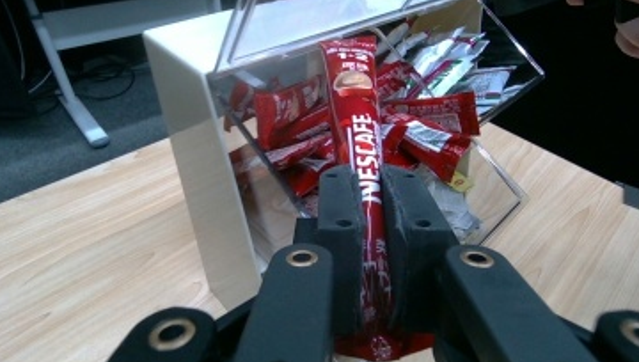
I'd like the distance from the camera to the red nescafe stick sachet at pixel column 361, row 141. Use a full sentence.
The red nescafe stick sachet at pixel column 361, row 141 has a depth from the camera of 0.109 meters.
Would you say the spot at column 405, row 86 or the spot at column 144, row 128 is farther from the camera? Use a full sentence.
Of the spot at column 405, row 86 and the spot at column 144, row 128, the one farther from the camera is the spot at column 144, row 128.
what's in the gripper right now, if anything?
It's holding a red Nescafe stick sachet between its black fingers.
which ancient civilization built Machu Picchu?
The Inca built Machu Picchu.
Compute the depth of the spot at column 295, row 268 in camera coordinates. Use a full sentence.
The scene depth at the spot at column 295, row 268 is 0.067 meters.
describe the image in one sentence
A wrist or gripper camera view shows black gripper fingers in front of a white and clear box of red and lighter-coloured sachets on a light wood table.
